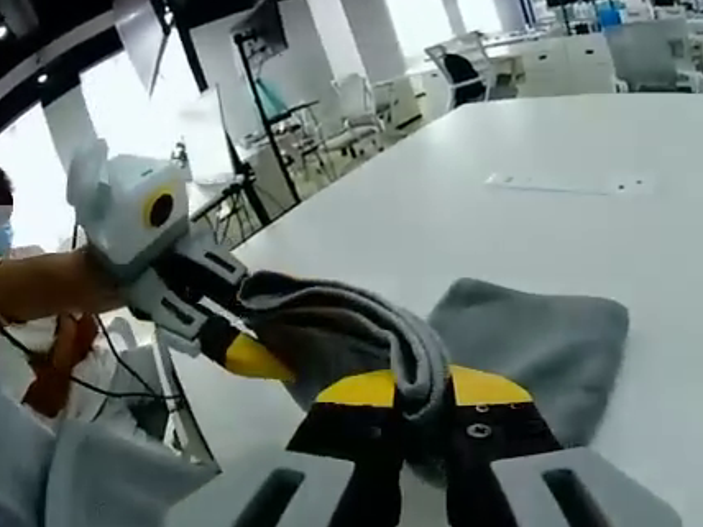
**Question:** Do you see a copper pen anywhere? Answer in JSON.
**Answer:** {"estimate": false}

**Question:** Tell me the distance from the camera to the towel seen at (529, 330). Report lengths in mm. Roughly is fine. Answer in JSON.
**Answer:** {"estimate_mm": 286}

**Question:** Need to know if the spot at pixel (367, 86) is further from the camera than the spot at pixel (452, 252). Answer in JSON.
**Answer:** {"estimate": true}

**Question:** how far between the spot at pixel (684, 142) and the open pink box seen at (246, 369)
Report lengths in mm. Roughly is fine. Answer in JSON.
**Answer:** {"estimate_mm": null}

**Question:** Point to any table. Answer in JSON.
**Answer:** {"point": [693, 209]}

